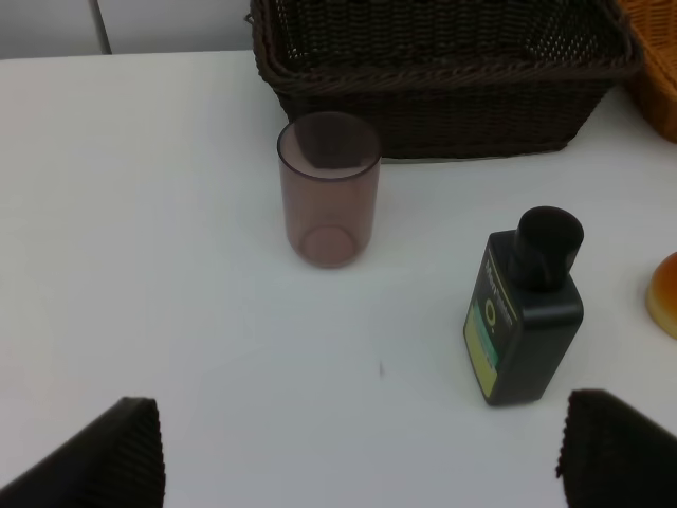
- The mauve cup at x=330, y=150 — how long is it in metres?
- I'd put the mauve cup at x=330, y=150 at 0.109 m.
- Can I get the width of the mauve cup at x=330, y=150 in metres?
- I'd put it at 0.062 m.
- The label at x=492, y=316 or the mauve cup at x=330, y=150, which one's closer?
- Closer: the label
